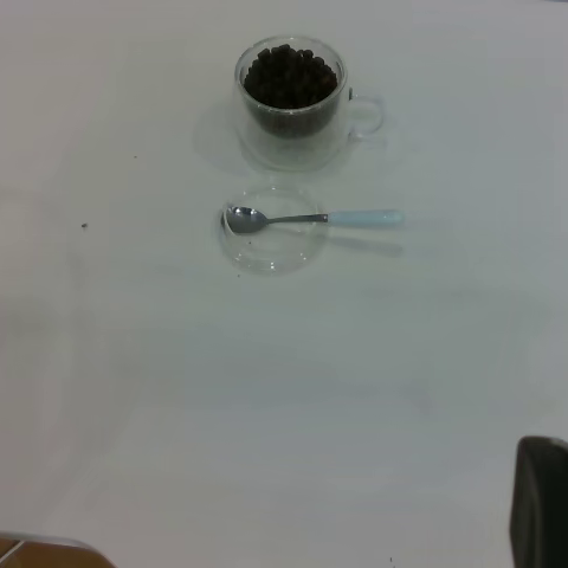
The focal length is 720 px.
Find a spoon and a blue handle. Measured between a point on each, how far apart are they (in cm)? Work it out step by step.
Spoon: at (245, 219), depth ≈ 57.6 cm
Blue handle: at (381, 218), depth ≈ 57.8 cm
Gap in the image plane ≈ 10.9 cm
Depth gap = 57.8 - 57.6 = 0.2 cm
Total distance = sqrt(gap in the image plane^2 + depth gap^2) = sqrt(10.9^2 + 0.2^2) = 10.9 cm
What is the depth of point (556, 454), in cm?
11.4
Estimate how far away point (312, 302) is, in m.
0.539
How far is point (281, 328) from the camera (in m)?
0.527
